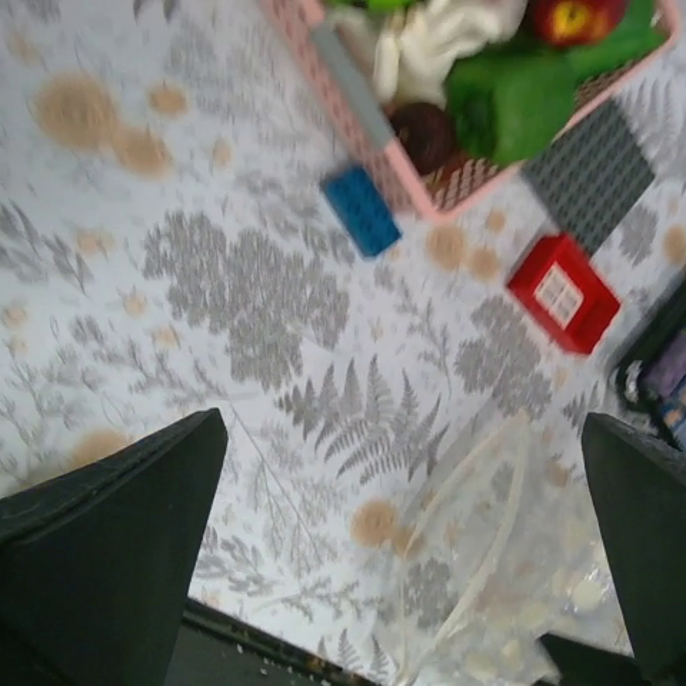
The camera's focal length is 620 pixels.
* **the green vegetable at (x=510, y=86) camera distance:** 15.4 in
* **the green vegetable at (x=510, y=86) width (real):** 3.5 in
